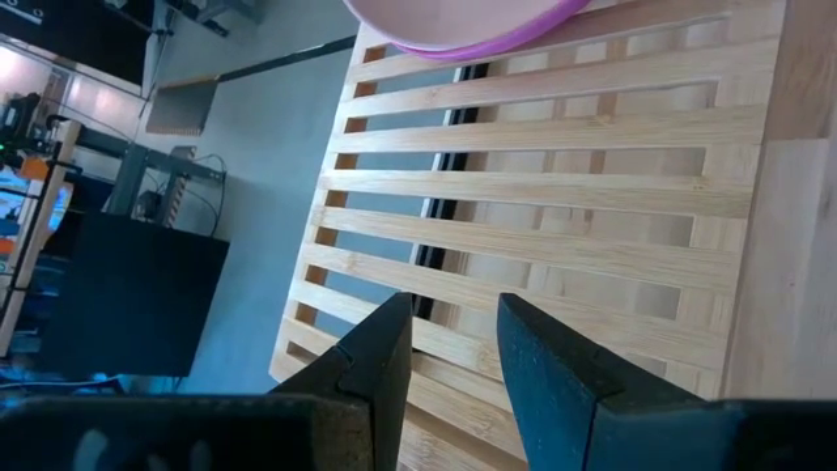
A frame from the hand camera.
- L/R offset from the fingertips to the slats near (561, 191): Right by 0.052 m.
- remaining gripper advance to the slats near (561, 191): 0.087 m.
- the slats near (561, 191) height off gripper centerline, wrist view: Up by 0.011 m.
